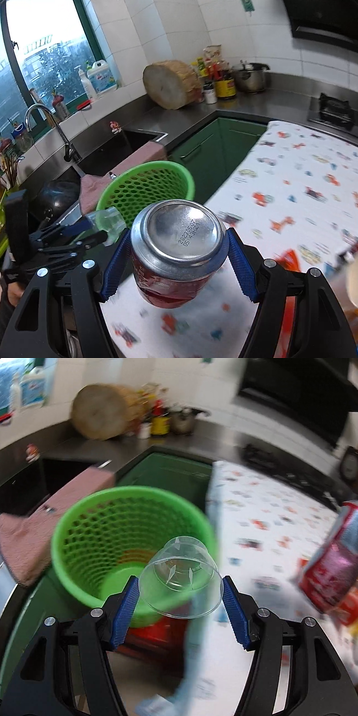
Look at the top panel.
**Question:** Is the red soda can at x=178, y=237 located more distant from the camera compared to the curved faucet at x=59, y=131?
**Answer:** no

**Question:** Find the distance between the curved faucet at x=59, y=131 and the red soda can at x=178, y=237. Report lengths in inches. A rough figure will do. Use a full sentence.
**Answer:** A string stretched from the curved faucet at x=59, y=131 to the red soda can at x=178, y=237 would measure 34 in.

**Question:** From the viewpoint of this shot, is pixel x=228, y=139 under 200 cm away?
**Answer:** yes

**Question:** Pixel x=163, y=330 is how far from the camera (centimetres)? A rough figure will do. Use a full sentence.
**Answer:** From where the picture was taken, pixel x=163, y=330 is about 18 cm away.

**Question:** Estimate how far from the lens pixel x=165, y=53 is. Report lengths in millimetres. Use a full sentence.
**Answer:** In camera coordinates, pixel x=165, y=53 has a depth of 818 mm.

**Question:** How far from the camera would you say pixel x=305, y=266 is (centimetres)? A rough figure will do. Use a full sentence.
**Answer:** The depth of pixel x=305, y=266 is 19 cm.

